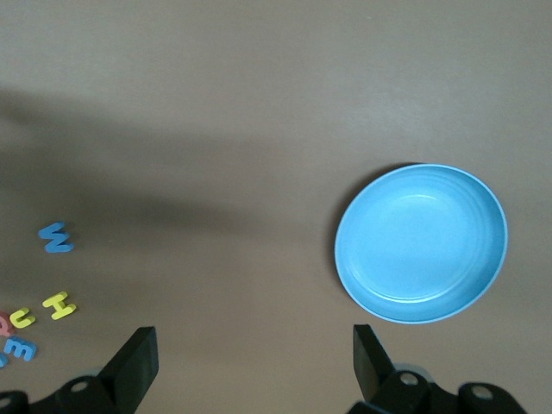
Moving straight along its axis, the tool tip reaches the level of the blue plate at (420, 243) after 23.7 cm.
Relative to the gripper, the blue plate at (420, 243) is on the right.
